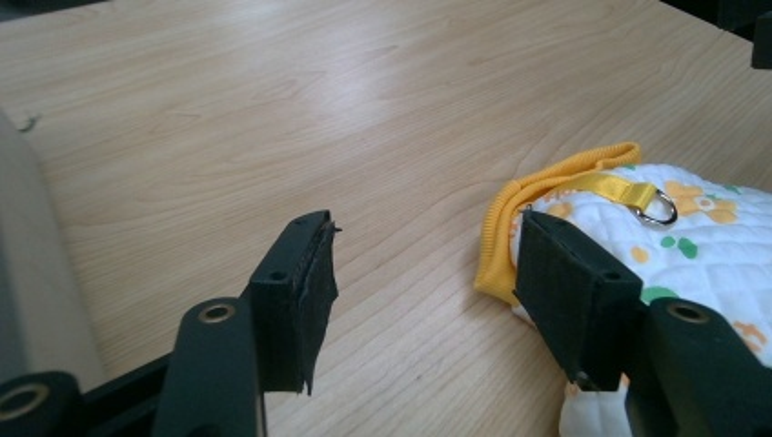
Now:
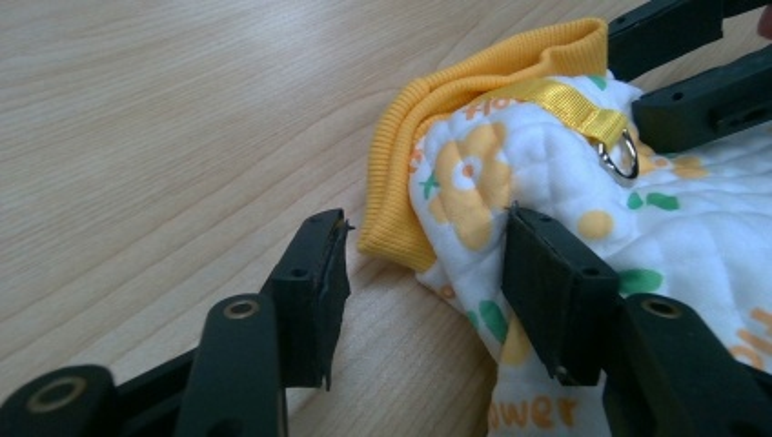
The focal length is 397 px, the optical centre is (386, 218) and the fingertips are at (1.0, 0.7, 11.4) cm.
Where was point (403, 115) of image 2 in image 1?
[504, 203]
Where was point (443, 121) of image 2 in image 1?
[530, 205]
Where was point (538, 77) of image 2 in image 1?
[590, 174]
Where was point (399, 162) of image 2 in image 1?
[503, 232]
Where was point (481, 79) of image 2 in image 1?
[554, 179]
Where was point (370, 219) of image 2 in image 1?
[484, 269]
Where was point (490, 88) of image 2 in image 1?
[559, 184]
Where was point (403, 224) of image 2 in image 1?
[505, 272]
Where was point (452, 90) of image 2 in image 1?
[535, 187]
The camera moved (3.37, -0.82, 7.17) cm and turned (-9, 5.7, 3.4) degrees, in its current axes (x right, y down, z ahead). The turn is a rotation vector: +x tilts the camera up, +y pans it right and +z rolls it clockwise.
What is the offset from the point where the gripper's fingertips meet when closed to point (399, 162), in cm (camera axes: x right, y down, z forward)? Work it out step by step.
In image 1: (503, 232)
Lens distortion: small
With the camera's turn undone = (503, 232) rotated by (9, -5.7, -3.4) degrees = (461, 164)
Disparity in x = 461 - 399 = 62 px
Pixels from centre = 461 - 386 = 75 px
Depth = (focal length * move right - pixels from centre * move ahead) / disparity = (397 * 3.37 - 75 * 7.17) / 62 = (1337.89 - 537.75) / 62 = 800.14 / 62 = 12.9 cm
Right of the camera = (x - centre x) * depth / focal length = (399 - 386) * 12.9 / 397 = 0.4 cm
Down from the camera = (y - centre y) * depth / focal length = (162 - 218) * 12.9 / 397 = -1.8 cm
From the fingertips = (right, down, depth) - fingertips = (0.4, -1.8, 12.9) - (1.0, 0.7, 11.4) = (-0.6, -2.5, 1.5) cm
Would the fingertips close on that exact spot? no
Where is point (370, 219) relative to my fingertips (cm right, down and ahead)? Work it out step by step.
In image 1: (484, 269)
Lens distortion: small
With the camera's turn undone = (484, 269) rotated by (9, -5.7, -3.4) degrees = (443, 201)
Disparity in x = 443 - 370 = 73 px
Pixels from centre = 443 - 386 = 57 px
Depth = (focal length * move right - pixels from centre * move ahead) / disparity = (397 * 3.37 - 57 * 7.17) / 73 = (1337.89 - 408.69) / 73 = 929.2 / 73 = 12.7 cm
Right of the camera = (x - centre x) * depth / focal length = (370 - 386) * 12.7 / 397 = -0.5 cm
Down from the camera = (y - centre y) * depth / focal length = (219 - 218) * 12.7 / 397 = 0.0 cm
From the fingertips = (right, down, depth) - fingertips = (-0.5, 0.0, 12.7) - (1.0, 0.7, 11.4) = (-1.5, -0.7, 1.3) cm
Would the fingertips close on that exact spot? no
